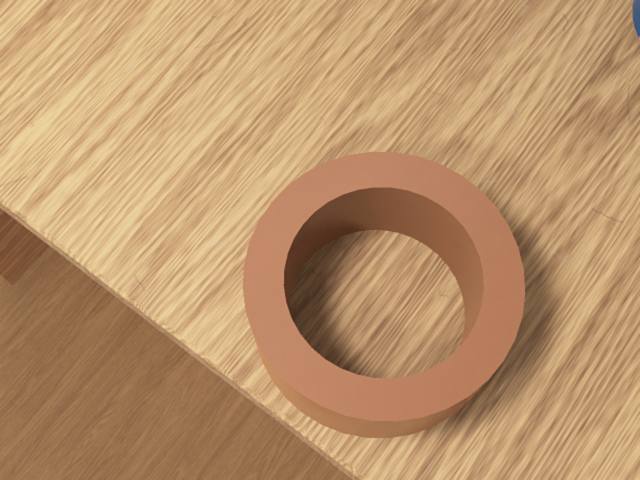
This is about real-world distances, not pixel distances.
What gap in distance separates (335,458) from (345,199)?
0.106 metres

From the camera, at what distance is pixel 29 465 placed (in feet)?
4.094

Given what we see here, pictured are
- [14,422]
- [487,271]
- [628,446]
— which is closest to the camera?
[487,271]

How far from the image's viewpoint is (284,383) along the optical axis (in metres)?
0.326

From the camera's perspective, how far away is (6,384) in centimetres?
128.8

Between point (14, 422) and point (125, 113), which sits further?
point (14, 422)

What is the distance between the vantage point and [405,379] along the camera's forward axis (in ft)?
1.039

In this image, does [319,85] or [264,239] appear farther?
[319,85]

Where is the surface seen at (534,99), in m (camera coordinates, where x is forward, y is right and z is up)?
(0.410, 0.101, 0.066)

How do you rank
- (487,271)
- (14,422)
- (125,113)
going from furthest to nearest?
(14,422)
(125,113)
(487,271)

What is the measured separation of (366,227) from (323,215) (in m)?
0.039

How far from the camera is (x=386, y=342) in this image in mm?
371

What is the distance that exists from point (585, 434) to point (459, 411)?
0.052m

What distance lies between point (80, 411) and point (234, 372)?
3.215 feet

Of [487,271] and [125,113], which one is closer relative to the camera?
[487,271]

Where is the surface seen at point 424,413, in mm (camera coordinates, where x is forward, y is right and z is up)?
(313, 38, -62)

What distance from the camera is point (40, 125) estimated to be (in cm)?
40.7

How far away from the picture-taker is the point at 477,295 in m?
0.342

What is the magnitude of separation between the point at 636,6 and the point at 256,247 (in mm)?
222

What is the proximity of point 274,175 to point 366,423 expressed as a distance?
13.0 centimetres

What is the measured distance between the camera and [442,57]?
1.371ft

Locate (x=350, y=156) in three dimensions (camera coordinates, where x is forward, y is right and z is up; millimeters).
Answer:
(348, 12, 33)

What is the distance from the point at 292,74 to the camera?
0.415 metres
